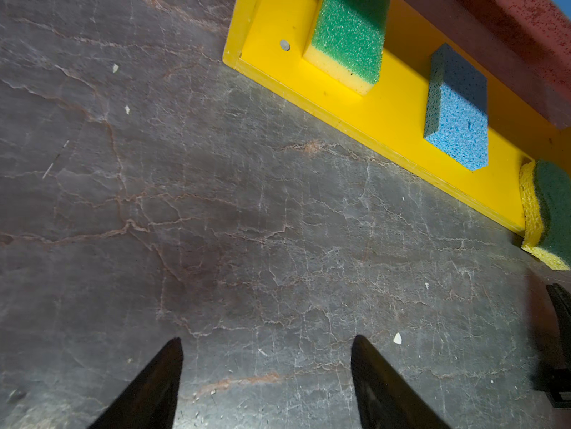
Question: Is the scourer @ (x=553, y=236) to the gripper's left or to its right?
a. right b. left
Answer: a. right

Question: Is the low blue sponge @ (x=456, y=127) to the gripper's left or to its right?
a. left b. right
Answer: b. right

Question: How far ahead of the fingertips is the low blue sponge @ (x=456, y=127), measured along the gripper's pointing direction?
a. 4.9 inches b. 7.7 inches
Answer: b. 7.7 inches

Question: How far forward is the scourer @ (x=553, y=236), measured from the fingertips along where the gripper points?
a. 25.7 inches b. 12.8 inches c. 51.5 inches d. 6.4 inches
Answer: d. 6.4 inches

